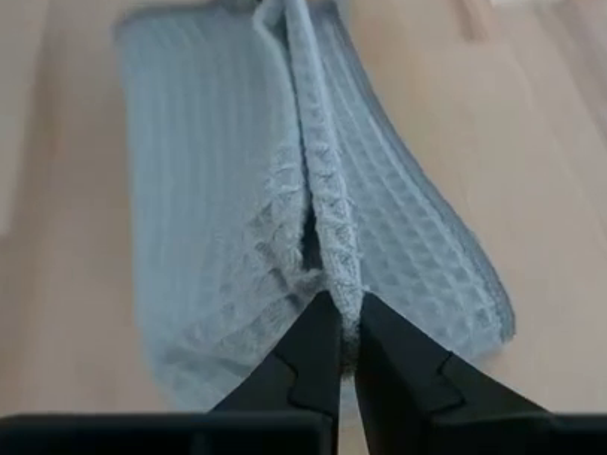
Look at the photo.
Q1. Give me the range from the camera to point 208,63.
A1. It's 21.7 centimetres away.

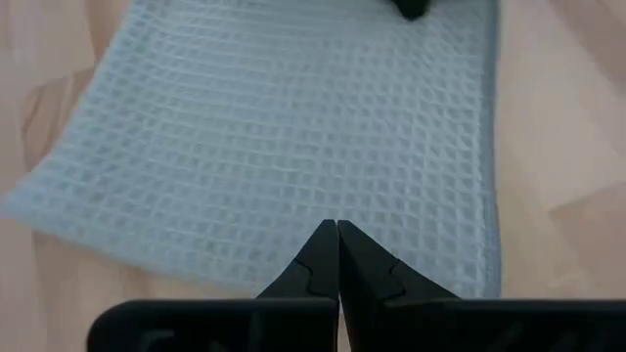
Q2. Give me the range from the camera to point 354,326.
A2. It's 8.0 centimetres away.

